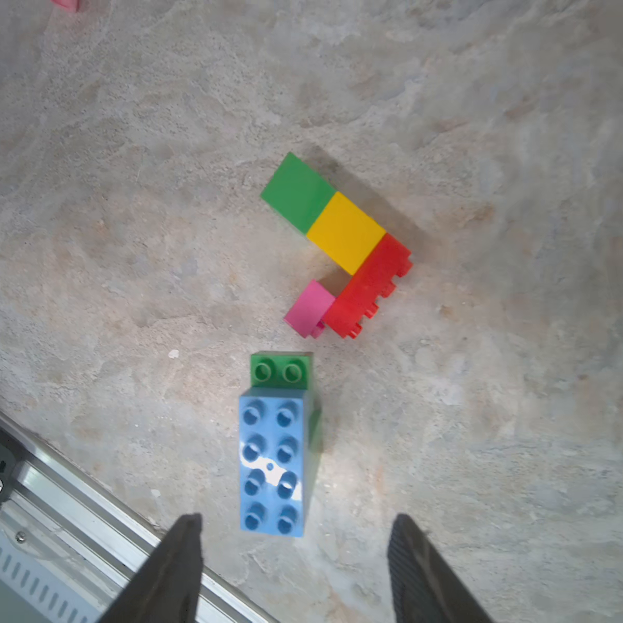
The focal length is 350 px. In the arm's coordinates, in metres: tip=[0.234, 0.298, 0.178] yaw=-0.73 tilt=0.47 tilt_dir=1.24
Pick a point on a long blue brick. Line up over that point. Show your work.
Long blue brick: at (273, 464)
Going straight down, the gripper lands at: (339, 395)
Gap right in the image ≈ -0.023 m
Gap up in the image ≈ -0.011 m
Image right, in the arm's axes = (cos(yaw), sin(yaw)) = (cos(-0.73), sin(-0.73)) = (0.745, -0.667)
Image up, in the arm's axes = (-sin(yaw), cos(yaw)) = (0.667, 0.745)
Move = gap right * image right + gap up * image up = -0.023 * (0.745, -0.667) + (-0.011) * (0.667, 0.745) = (-0.024, 0.007) m
Target = tip + move = (0.234, 0.298) + (-0.024, 0.007) = (0.210, 0.305) m
Distance to move = sqrt((-0.024)^2 + 0.007^2) = 0.025 m
Lined up before the move (within 0.02 m)? 0.025 >= 0.02, so no
